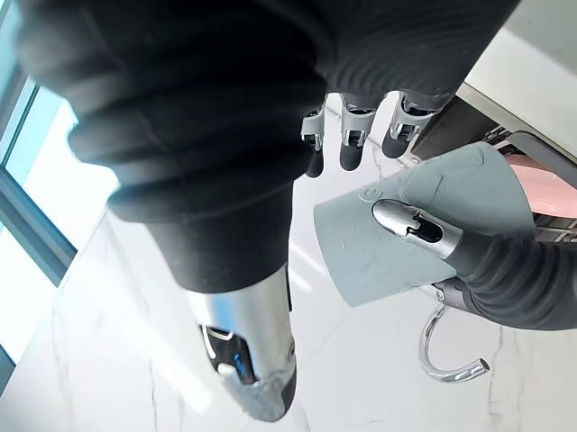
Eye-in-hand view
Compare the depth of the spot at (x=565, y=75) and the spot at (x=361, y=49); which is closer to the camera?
Looks like the spot at (x=361, y=49).
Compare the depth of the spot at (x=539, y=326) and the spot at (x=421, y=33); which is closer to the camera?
Looks like the spot at (x=421, y=33).
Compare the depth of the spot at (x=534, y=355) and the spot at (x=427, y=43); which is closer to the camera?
Looks like the spot at (x=427, y=43).
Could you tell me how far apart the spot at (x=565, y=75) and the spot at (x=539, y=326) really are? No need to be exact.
Somewhere around 163 millimetres.
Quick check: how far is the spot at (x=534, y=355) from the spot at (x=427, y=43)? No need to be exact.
It's about 728 millimetres.
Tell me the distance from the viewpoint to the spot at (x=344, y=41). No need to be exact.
The camera is 60 millimetres from the spot at (x=344, y=41).
